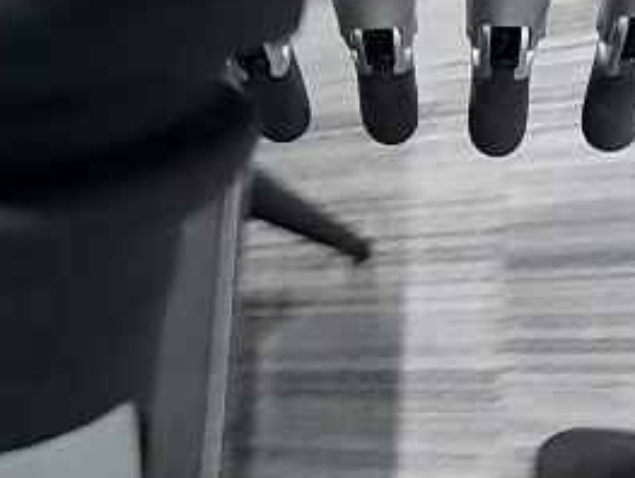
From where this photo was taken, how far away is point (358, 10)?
roughly 15.2 cm

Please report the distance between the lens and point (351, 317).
roughly 66.1 cm

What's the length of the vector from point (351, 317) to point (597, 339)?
roughly 21.3 cm

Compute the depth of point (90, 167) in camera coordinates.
roughly 6.9 cm

